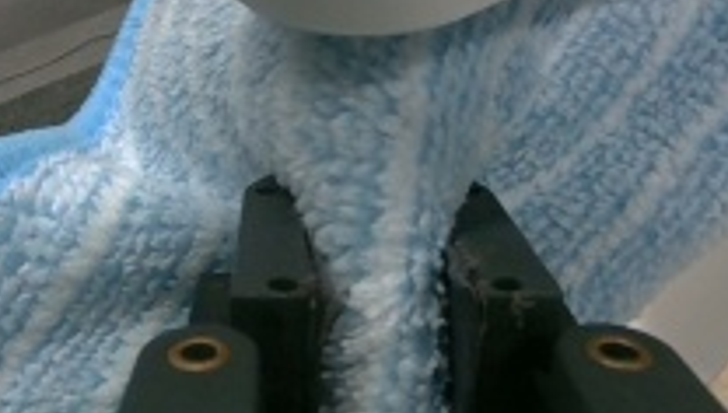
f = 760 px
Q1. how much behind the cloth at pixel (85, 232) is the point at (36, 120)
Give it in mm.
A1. 1407 mm

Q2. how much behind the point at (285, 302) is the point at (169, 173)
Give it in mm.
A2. 26 mm

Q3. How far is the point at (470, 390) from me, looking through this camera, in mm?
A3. 80 mm

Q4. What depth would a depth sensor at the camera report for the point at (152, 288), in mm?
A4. 96 mm

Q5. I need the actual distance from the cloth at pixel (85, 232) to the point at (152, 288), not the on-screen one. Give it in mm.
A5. 11 mm

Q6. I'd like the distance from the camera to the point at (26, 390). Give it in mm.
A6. 93 mm

